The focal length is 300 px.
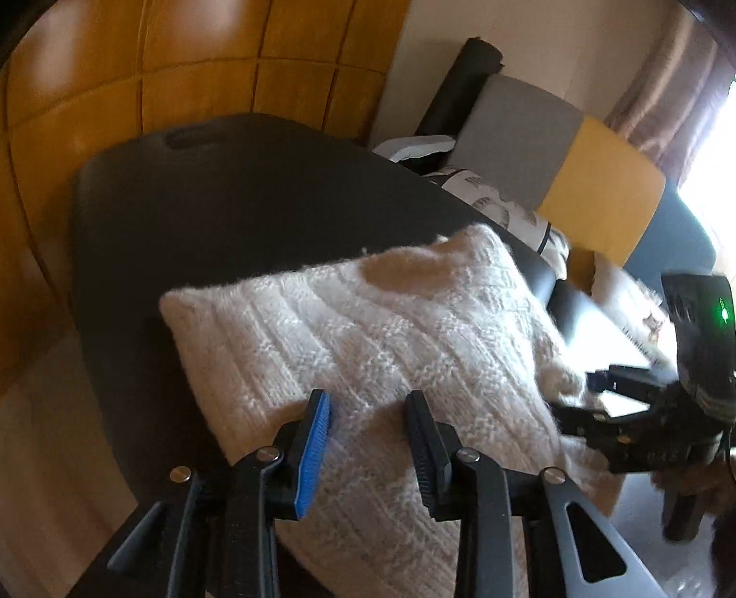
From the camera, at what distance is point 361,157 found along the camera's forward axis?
51.7 cm

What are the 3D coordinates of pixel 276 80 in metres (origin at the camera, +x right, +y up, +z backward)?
(-0.289, 0.704, -0.719)

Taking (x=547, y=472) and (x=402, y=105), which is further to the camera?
(x=402, y=105)

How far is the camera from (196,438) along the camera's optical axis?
0.144 meters

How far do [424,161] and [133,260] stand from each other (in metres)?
0.893

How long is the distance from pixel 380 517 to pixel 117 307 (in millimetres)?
255

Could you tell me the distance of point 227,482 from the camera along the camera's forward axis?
0.061 metres

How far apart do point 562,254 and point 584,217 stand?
0.250m

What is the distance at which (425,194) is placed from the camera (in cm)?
46.0

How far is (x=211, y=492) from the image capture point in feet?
0.187

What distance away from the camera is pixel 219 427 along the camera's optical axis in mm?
103

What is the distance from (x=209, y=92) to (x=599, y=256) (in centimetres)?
131.5

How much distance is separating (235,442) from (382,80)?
148.4cm

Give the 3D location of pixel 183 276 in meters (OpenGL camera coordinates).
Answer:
(-0.165, 0.023, -0.227)

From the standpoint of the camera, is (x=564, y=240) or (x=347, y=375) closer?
(x=347, y=375)

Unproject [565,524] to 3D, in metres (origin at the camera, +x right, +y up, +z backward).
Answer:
(0.044, -0.049, -0.039)

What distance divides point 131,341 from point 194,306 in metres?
0.105

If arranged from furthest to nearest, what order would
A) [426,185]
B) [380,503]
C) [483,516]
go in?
[426,185], [380,503], [483,516]

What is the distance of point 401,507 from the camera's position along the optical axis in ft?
0.268

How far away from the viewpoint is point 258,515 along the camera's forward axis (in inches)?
1.90

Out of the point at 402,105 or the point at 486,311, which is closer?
the point at 486,311

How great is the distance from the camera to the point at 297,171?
1.368 feet

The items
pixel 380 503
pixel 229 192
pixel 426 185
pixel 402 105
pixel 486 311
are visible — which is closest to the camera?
pixel 380 503
